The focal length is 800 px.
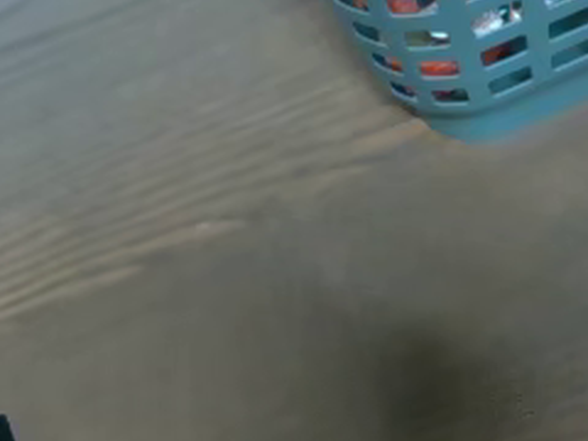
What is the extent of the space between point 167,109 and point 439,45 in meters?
0.224

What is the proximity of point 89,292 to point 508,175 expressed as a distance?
232 millimetres

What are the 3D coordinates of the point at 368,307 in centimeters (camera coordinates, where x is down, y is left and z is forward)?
(4.1, -3.7, 38.1)

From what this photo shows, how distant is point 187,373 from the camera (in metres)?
0.400

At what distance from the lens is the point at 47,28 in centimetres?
59.2

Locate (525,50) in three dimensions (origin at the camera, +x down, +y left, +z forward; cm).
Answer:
(-7.5, -10.2, 33.7)

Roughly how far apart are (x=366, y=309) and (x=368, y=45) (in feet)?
0.409

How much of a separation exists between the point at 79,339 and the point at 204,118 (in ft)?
0.477

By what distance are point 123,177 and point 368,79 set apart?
0.156m

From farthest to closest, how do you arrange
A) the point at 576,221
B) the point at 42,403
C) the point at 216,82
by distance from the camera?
the point at 216,82, the point at 42,403, the point at 576,221

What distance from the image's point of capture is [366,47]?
0.348m

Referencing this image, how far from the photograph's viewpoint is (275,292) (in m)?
0.405

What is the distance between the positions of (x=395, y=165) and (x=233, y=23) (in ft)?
0.564

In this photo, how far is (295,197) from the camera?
43.2 centimetres

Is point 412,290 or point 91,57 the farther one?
point 91,57

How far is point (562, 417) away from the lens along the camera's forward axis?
1.058 feet

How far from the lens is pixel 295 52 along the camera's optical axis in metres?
0.489

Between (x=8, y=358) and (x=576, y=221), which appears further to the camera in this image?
(x=8, y=358)

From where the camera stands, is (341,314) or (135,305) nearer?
(341,314)

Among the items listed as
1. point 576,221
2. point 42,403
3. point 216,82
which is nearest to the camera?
point 576,221

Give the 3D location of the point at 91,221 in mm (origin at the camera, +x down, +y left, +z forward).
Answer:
(0, 114, 475)

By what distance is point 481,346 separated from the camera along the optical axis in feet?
1.153

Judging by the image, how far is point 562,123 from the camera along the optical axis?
0.394 m
